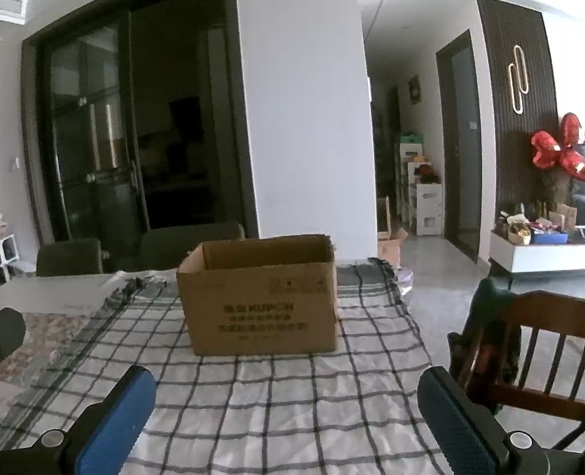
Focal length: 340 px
The camera is separated from the spot at pixel x=18, y=266 by 177.9 cm.
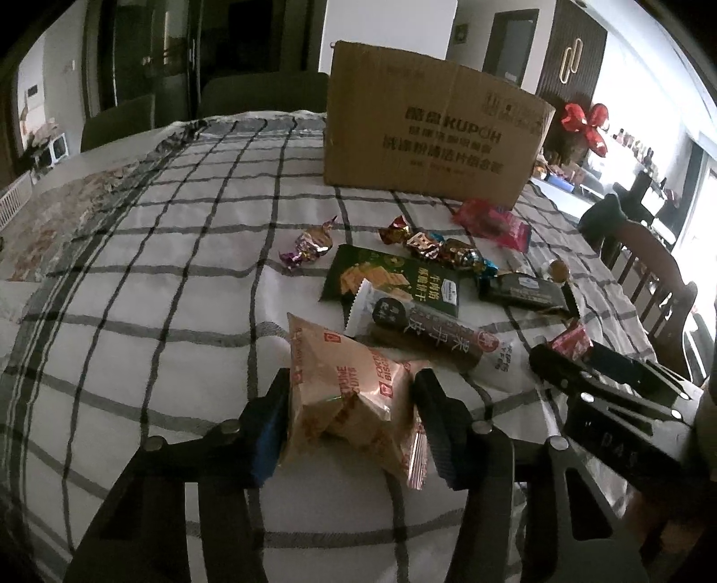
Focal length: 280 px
The camera is separated from the spot at pixel x=330, y=436 by 11.4 cm.
